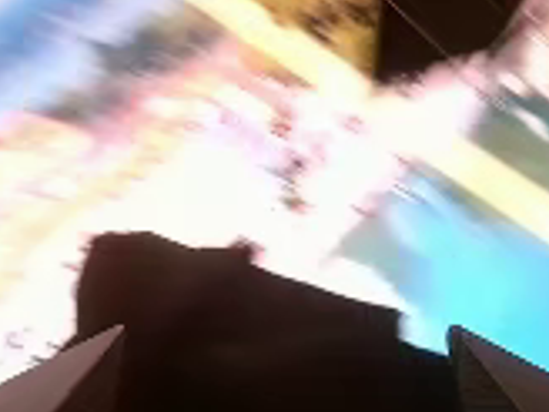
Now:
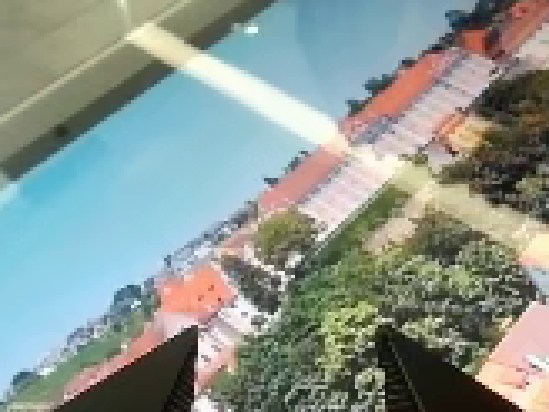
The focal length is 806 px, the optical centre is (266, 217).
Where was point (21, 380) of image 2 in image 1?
out of view
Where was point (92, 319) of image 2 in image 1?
out of view
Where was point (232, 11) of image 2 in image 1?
out of view
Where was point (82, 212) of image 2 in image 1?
out of view
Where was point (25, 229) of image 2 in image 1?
out of view
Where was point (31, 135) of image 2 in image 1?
out of view
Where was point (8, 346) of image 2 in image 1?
out of view
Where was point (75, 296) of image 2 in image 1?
out of view
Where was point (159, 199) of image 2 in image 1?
out of view
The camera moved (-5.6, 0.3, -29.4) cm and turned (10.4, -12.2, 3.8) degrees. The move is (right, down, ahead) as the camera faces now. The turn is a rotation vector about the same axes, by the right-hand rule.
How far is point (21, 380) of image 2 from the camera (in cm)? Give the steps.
In image 1: out of view, so can't triangulate
Estimated depth ≈ 70.7 cm
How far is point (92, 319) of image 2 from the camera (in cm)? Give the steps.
In image 1: out of view, so can't triangulate
Estimated depth ≈ 74.5 cm
